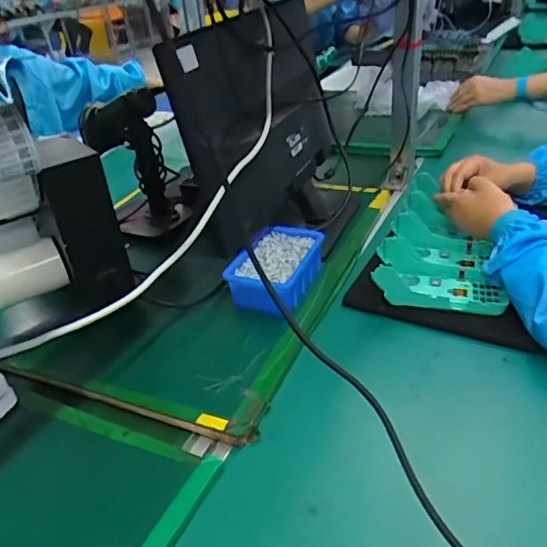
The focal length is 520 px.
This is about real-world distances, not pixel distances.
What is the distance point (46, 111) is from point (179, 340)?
0.88 m

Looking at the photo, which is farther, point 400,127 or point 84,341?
point 400,127

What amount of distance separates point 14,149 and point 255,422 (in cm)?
36.3

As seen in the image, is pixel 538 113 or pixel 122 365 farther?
pixel 538 113

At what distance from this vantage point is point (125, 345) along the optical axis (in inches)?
27.90

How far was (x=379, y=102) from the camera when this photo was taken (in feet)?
4.43

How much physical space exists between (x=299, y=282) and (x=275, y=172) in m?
0.18

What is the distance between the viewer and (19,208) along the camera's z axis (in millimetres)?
651

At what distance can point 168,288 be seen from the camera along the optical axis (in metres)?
0.83

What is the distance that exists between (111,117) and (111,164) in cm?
7.9

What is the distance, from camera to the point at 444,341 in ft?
2.09

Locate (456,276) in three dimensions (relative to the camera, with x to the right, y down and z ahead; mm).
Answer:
(250, 4, 709)

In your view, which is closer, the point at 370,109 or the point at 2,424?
the point at 2,424

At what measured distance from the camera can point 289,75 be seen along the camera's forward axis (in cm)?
83.5

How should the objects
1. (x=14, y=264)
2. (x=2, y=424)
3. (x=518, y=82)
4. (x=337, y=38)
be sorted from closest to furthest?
(x=2, y=424)
(x=14, y=264)
(x=518, y=82)
(x=337, y=38)

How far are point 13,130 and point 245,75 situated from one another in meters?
0.32

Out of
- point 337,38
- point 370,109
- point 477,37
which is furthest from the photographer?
point 337,38

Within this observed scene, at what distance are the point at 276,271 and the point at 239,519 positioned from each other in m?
0.33

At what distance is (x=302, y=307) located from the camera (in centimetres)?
68.1

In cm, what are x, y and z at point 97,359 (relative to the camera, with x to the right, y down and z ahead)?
(-23.8, 11.6, 70.3)

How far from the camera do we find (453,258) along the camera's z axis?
760 millimetres

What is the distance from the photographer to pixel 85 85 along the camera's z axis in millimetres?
1396

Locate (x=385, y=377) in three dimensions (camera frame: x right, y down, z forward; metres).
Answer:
(0.131, 0.122, 0.609)
